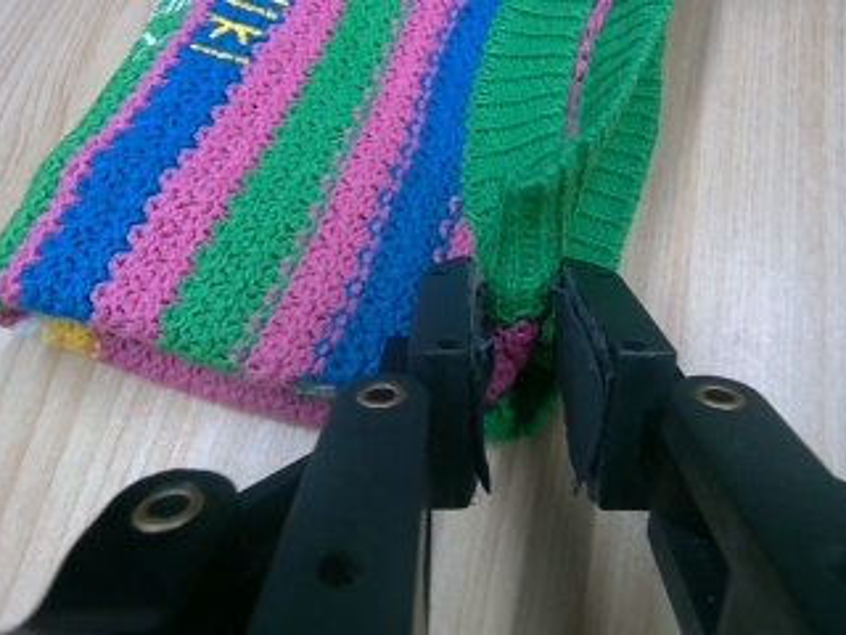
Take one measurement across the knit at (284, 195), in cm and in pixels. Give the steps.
True size ≈ 13.6 cm
Edges: (36, 175), (626, 223)
Size in the image = √((626 - 36)² + (223 - 175)²) = 592 px
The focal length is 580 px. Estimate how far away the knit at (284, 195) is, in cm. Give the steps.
Depth = focal length · true size / size in the image = 580 · 13.6 / 592 = 13.3 cm
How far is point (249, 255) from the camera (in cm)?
12.2
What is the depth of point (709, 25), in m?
0.149
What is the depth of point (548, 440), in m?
0.101
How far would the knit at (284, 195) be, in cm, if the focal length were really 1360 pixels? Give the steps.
Depth = focal length · true size / size in the image = 1360 · 13.6 / 592 = 31.2 cm
